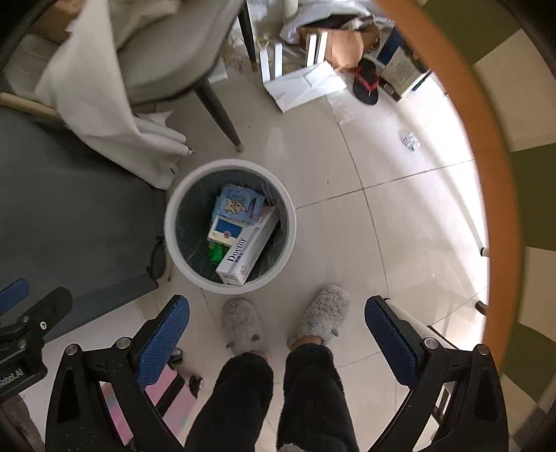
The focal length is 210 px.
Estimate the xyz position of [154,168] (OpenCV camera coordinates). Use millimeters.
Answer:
(-332, -184, 500)

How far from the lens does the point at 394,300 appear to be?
2.125 ft

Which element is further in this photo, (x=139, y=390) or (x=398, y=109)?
(x=398, y=109)

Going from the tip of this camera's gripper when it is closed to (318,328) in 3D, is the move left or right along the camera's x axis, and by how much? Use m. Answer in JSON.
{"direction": "right", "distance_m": 0.128}

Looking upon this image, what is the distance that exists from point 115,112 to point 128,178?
0.843ft

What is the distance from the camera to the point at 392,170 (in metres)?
0.616

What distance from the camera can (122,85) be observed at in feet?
0.635

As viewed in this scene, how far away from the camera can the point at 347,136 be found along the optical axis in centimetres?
61.4

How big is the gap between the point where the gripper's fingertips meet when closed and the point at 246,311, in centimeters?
53.6

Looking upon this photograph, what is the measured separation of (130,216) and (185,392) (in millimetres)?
620

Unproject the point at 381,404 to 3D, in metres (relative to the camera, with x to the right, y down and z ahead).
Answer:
(0.504, 0.804, 0.678)

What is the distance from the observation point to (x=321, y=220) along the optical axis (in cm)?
63.7

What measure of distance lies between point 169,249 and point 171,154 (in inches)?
9.58

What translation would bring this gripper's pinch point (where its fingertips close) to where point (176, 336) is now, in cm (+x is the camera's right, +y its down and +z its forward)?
(-5.0, 1.4, -4.0)

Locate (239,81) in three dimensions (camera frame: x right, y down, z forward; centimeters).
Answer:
(-12.4, -54.4, 61.0)

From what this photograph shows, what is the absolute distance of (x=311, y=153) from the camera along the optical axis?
0.623 m

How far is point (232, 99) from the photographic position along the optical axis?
0.616m

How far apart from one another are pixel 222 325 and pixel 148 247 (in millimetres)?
334

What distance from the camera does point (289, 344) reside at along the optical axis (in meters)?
0.629

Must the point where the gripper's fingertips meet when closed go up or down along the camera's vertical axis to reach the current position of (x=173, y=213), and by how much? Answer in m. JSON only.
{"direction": "up", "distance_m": 0.078}

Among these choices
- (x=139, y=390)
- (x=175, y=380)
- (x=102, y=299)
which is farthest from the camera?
(x=175, y=380)

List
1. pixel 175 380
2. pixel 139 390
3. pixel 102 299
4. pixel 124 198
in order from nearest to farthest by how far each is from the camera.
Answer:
pixel 139 390
pixel 102 299
pixel 124 198
pixel 175 380

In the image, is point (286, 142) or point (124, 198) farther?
point (286, 142)

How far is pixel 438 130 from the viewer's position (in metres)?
0.591

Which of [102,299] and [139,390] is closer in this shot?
[139,390]

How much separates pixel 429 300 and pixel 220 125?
2.985 feet

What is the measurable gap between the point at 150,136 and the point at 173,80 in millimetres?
149
